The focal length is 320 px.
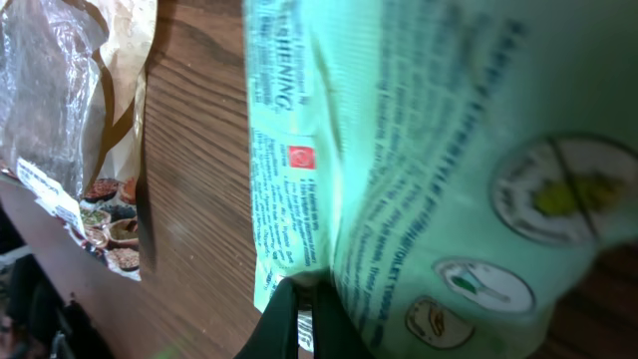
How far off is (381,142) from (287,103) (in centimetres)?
2.9

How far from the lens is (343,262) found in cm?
8.5

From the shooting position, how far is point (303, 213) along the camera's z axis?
0.299 feet

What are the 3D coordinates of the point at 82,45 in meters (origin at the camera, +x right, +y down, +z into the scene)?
(-0.101, -0.057, 0.138)

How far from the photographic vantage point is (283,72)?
8.8 cm

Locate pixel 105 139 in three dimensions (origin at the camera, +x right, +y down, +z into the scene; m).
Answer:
(-0.101, -0.019, 0.154)

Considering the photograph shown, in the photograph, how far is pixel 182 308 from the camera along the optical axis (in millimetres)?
196

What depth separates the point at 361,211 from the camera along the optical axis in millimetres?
81

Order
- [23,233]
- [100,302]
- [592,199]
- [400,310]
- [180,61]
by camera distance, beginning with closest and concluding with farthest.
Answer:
[592,199] < [400,310] < [180,61] < [100,302] < [23,233]

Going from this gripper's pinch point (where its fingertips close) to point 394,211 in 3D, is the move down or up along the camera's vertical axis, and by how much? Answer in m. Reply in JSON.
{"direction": "up", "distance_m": 0.027}

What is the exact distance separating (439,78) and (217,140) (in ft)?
0.30

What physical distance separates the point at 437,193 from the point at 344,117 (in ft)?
0.09

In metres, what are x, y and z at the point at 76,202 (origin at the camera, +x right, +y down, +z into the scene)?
(-0.123, 0.013, 0.164)

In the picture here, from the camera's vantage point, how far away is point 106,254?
18.7 cm

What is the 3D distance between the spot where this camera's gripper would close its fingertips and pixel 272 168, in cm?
4.0

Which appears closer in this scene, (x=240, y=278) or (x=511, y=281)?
(x=511, y=281)

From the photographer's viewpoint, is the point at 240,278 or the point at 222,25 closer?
the point at 222,25

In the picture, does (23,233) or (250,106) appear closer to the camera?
(250,106)

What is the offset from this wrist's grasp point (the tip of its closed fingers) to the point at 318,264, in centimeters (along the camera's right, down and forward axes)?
(0.1, -1.0, -0.4)

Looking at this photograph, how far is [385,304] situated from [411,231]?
0.067 ft

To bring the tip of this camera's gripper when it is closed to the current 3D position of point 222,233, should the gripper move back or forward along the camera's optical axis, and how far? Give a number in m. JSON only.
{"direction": "forward", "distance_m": 0.050}

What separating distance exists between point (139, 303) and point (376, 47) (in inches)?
10.49

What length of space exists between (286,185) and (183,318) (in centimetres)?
15.6

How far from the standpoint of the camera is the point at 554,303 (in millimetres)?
67

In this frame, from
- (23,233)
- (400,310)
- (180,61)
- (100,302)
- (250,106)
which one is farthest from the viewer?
(23,233)

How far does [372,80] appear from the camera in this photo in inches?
2.88

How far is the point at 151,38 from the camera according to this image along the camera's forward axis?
4.92 inches
